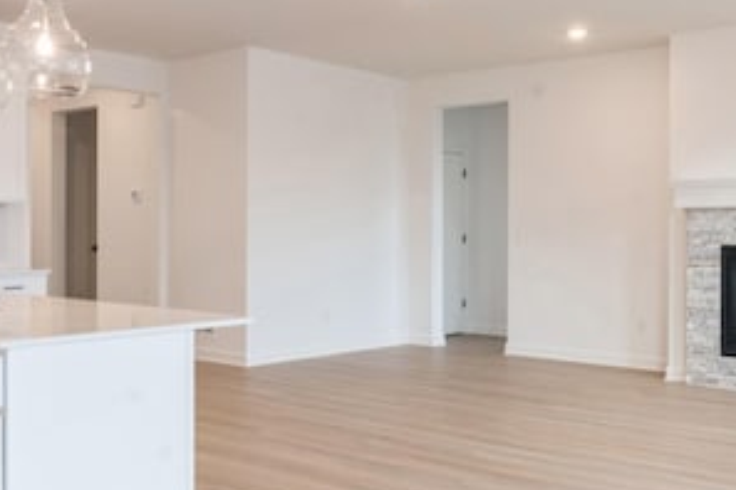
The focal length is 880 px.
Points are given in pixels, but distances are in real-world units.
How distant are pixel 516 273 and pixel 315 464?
4216 millimetres

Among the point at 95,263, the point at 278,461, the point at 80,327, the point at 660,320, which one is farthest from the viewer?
the point at 95,263

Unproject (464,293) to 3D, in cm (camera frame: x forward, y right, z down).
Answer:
(1017, 113, 56)

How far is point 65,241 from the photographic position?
976 cm

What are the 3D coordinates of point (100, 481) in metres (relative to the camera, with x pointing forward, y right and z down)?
(2.75, -0.81, 0.72)

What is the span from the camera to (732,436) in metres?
5.05

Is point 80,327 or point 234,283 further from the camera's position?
point 234,283

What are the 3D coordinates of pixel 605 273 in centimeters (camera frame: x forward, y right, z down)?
(768, 211, 25)

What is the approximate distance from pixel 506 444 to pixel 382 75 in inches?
193

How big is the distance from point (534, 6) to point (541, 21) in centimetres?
47

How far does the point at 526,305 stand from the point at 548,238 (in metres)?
0.67

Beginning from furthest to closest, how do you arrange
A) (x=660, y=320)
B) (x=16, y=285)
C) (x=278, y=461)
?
(x=660, y=320)
(x=16, y=285)
(x=278, y=461)

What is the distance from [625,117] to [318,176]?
2.85m

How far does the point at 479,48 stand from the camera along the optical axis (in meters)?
7.55

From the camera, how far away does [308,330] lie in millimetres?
8139

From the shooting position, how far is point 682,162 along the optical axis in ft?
22.4

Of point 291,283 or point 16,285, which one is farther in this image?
point 291,283

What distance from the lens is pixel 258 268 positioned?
767cm

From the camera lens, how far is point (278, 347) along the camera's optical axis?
7857 millimetres

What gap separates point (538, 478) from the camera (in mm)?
4242

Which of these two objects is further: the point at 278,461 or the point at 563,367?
the point at 563,367

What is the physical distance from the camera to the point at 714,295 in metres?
6.68

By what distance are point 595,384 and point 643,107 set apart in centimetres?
246
